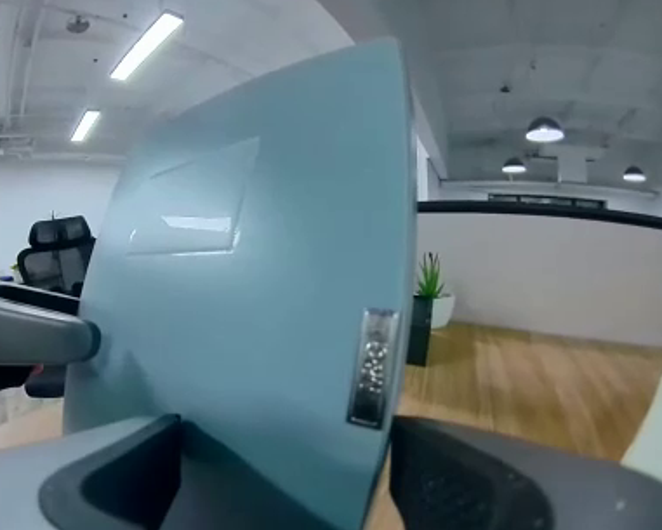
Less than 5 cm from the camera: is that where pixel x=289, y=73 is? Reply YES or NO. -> NO
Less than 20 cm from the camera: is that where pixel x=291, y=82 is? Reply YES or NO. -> YES
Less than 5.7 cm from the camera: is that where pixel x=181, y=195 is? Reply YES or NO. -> NO
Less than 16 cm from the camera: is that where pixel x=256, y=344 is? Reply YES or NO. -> YES
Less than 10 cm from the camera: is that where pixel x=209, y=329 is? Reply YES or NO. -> YES
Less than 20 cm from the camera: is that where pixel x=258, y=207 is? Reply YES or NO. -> YES
